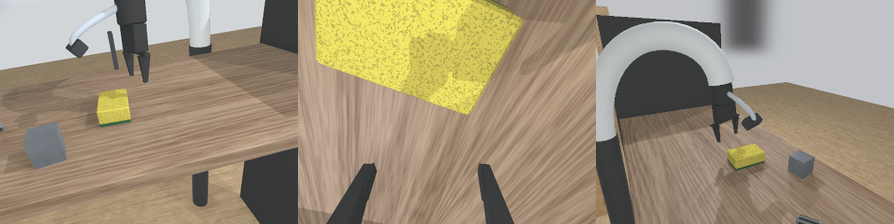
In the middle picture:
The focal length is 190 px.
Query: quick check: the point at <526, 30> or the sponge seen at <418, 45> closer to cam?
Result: The sponge seen at <418, 45> is the nearer one.
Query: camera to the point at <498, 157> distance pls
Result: The depth is 21.3 centimetres.
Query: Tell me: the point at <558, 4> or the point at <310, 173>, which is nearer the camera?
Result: The closer one is the point at <558, 4>.
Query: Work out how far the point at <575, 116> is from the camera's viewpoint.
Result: The point at <575, 116> sits about 17.6 centimetres away.
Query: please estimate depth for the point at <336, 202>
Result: It's about 28.8 centimetres away.
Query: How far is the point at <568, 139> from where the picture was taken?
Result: Around 19.2 centimetres.
